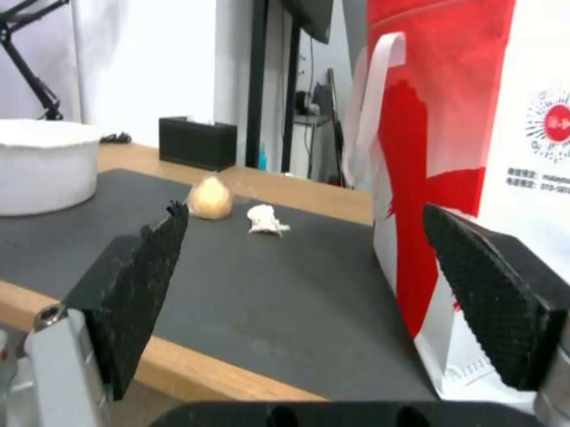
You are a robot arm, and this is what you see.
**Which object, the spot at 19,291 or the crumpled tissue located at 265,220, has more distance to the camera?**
The crumpled tissue located at 265,220

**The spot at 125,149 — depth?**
~924 mm

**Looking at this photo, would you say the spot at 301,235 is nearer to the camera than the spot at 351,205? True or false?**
True

